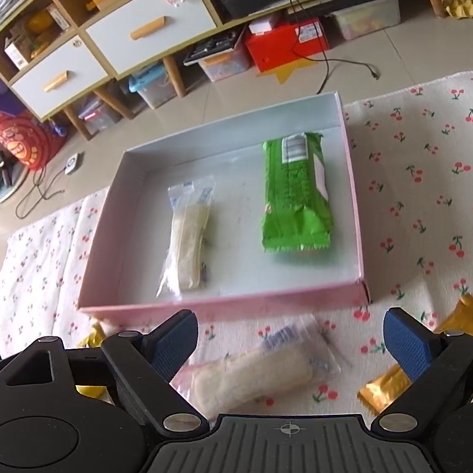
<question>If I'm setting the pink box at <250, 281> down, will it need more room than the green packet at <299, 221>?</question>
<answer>Yes.</answer>
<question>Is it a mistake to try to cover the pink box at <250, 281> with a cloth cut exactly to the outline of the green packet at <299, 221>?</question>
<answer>Yes.</answer>
